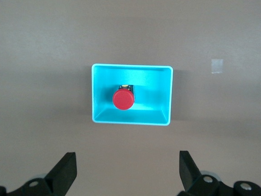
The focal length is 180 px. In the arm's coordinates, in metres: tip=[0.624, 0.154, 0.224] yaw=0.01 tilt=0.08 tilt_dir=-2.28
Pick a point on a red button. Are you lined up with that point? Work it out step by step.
Red button: pixel (122, 99)
Spot straight below the gripper: (140, 102)
Error right in the picture ≈ -0.027 m
Error up in the picture ≈ 0.023 m
Picture right, in the arm's axes = (cos(yaw), sin(yaw)) = (cos(0.01), sin(0.01)) = (1.000, 0.010)
Picture up, in the arm's axes = (-sin(yaw), cos(yaw)) = (-0.010, 1.000)
Move = error right × picture right + error up × picture up = -0.027 × (1.000, 0.010) + 0.023 × (-0.010, 1.000) = (-0.027, 0.023) m
Target = tip + move = (0.624, 0.154) + (-0.027, 0.023) = (0.597, 0.177) m
Length of the move = √((-0.027)² + 0.023²) = 0.035 m
Lined up (within 0.02 m)? 0.035 ≥ 0.02, so no
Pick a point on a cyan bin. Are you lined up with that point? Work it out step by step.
Cyan bin: pixel (132, 66)
Spot straight below the gripper: (140, 102)
Error right in the picture ≈ -0.010 m
Error up in the picture ≈ 0.081 m
Picture right, in the arm's axes = (cos(yaw), sin(yaw)) = (cos(0.01), sin(0.01)) = (1.000, 0.010)
Picture up, in the arm's axes = (-sin(yaw), cos(yaw)) = (-0.010, 1.000)
Move = error right × picture right + error up × picture up = -0.010 × (1.000, 0.010) + 0.081 × (-0.010, 1.000) = (-0.011, 0.081) m
Target = tip + move = (0.624, 0.154) + (-0.011, 0.081) = (0.613, 0.235) m
Length of the move = √((-0.011)² + 0.081²) = 0.082 m
Lined up (within 0.02 m)? 0.082 ≥ 0.02, so no
